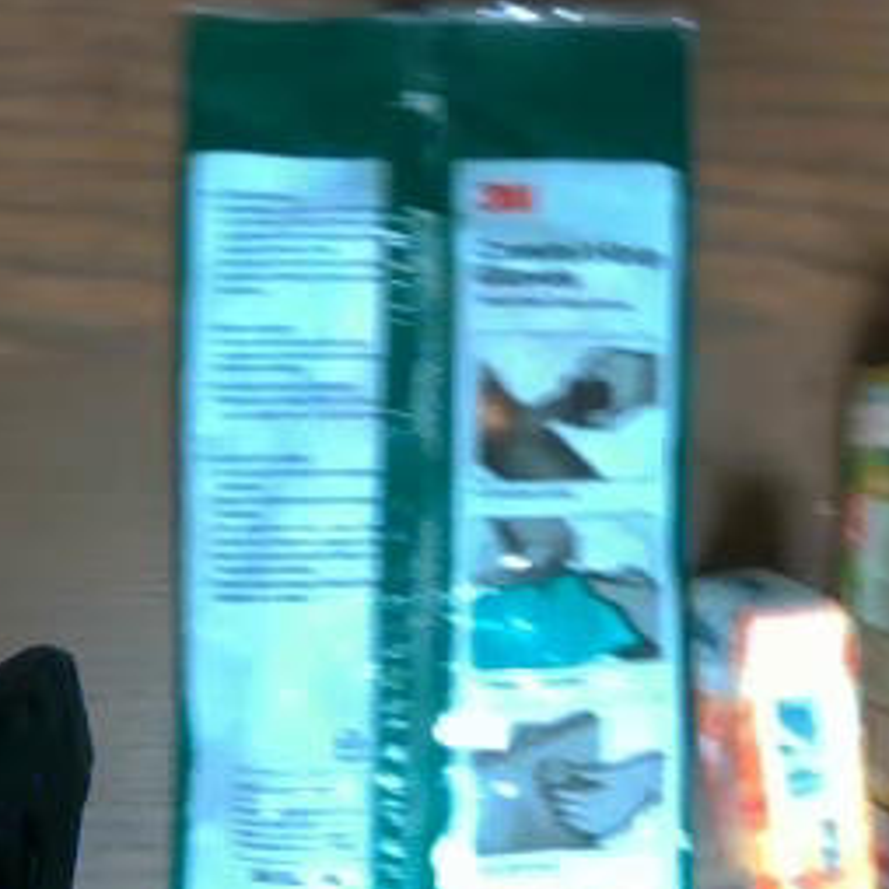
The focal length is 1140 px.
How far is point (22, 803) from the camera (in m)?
0.09
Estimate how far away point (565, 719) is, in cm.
29.3
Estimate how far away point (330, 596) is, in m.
0.29
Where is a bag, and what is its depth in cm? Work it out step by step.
Pixel: (435, 176)
Edges: (183, 474), (680, 474)
Apparent size = 680 − 183 = 497 px
Real size ≈ 13.1 cm
Distance = focal length × real size / apparent size = 1140 × 13.1 / 497 = 30.0 cm
